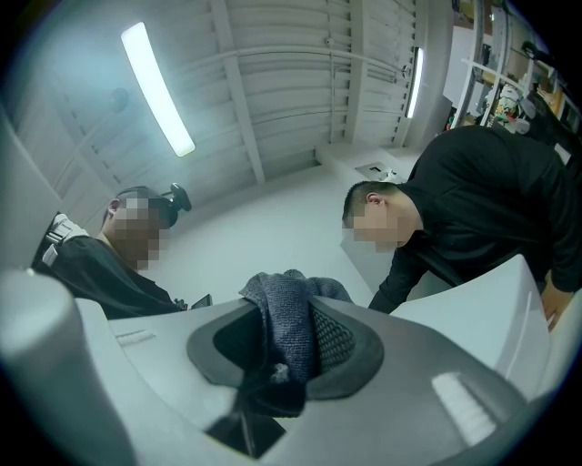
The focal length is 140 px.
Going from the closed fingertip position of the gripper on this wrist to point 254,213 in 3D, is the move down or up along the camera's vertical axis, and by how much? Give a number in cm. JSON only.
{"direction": "up", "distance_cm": 23.8}

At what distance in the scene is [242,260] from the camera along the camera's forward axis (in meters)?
1.140

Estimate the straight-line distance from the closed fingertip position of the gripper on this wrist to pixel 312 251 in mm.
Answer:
1039

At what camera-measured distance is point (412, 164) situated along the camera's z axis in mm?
1667

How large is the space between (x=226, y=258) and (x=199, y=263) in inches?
11.86

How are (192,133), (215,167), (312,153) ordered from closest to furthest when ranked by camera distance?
(192,133) < (215,167) < (312,153)

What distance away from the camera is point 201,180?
1.433m

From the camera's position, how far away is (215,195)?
166.4cm

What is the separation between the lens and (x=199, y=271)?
3.656ft

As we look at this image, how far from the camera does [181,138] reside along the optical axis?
0.770 metres

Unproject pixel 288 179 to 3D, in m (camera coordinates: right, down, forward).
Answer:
(-0.025, -0.651, 1.699)

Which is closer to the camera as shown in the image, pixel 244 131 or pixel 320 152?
pixel 244 131

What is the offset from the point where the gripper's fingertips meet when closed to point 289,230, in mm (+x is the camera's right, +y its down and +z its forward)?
(-3, -54, 1155)

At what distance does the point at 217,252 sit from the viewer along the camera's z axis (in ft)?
3.974

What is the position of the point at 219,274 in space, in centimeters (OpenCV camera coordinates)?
(-61.2, 37.5, 108.7)

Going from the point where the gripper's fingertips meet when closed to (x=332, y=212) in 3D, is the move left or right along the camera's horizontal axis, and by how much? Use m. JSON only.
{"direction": "right", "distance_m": 0.418}

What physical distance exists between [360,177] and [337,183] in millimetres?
331

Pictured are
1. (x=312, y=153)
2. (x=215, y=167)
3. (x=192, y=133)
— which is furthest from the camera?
(x=312, y=153)

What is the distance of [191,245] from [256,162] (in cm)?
115.5

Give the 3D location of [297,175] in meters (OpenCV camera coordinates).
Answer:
(0.093, -0.727, 1.731)

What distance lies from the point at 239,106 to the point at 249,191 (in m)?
0.939

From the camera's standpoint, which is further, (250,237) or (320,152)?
(320,152)

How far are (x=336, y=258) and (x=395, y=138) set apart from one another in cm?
286.0

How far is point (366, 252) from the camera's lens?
0.777 m

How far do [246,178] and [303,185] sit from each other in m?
0.742

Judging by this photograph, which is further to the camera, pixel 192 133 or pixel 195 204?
pixel 195 204

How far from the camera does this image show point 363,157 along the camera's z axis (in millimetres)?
1490
